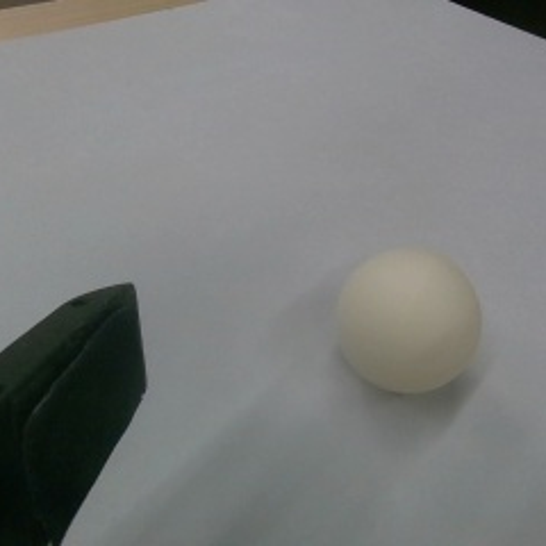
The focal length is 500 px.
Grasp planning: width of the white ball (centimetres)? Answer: roughly 3.8 centimeters
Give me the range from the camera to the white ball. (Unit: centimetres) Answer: roughly 12.2 centimeters
